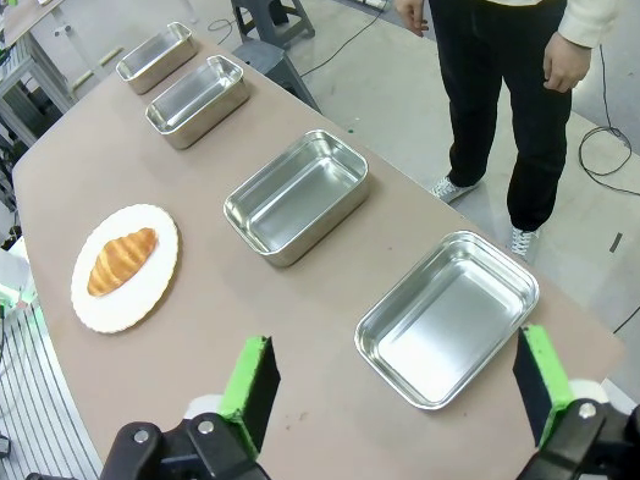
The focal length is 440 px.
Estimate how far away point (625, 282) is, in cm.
133.3
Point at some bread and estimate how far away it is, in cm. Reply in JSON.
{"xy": [123, 255], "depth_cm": 59.6}
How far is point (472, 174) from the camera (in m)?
1.503
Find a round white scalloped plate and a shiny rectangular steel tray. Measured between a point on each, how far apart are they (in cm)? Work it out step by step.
Round white scalloped plate: at (110, 313), depth ≈ 57.3 cm
Shiny rectangular steel tray: at (452, 313), depth ≈ 50.2 cm
Difference in the image plane ≈ 48.6 cm
Depth difference = 57.3 − 50.2 = 7.1 cm
Distance = √(difference in the image plane² + depth difference²) = √(48.6² + 7.1²) = 49.1 cm
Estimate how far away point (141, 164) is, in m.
0.741
